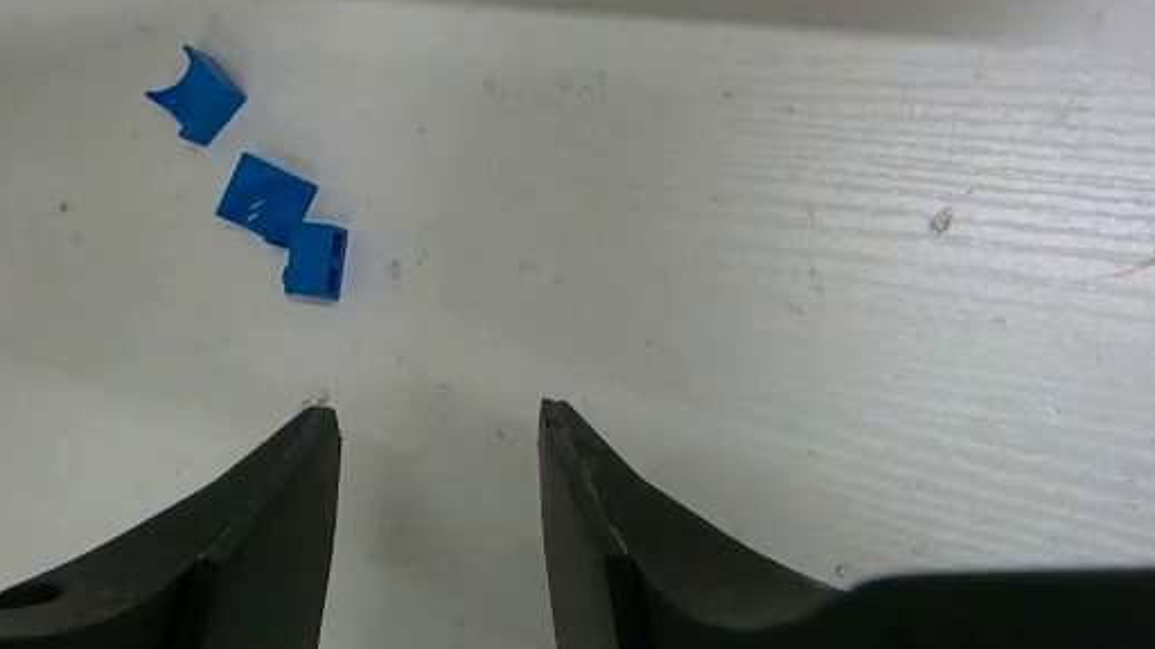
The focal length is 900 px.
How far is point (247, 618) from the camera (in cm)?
8.6
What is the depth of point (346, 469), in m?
0.191
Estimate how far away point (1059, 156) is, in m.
0.150
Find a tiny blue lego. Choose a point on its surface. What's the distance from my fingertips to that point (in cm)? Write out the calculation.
Where the fingertips would meet: pixel (437, 424), depth ≈ 14.9 cm
Tiny blue lego: pixel (206, 98), depth ≈ 20.3 cm
Forward = object depth - fingertip depth = 20.3 - 14.9 = 5.4 cm
Right of the fingertips ≈ -5.5 cm
Down from the fingertips ≈ -6.7 cm
Distance = sqrt(forward^2 + right^2 + down^2) = sqrt(5.4^2 + (-5.5)^2 + (-6.7)^2) = 10.2 cm
